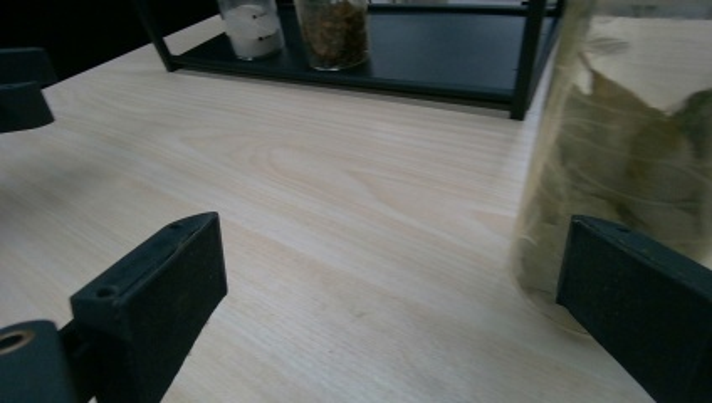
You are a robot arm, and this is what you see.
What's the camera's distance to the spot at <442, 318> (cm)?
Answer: 15.8 cm
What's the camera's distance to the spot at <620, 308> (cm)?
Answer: 7.7 cm
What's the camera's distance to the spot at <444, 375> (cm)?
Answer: 14.1 cm
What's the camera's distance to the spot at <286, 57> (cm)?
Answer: 38.8 cm
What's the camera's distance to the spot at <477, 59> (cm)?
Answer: 32.3 cm
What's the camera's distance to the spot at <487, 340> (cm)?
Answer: 14.9 cm
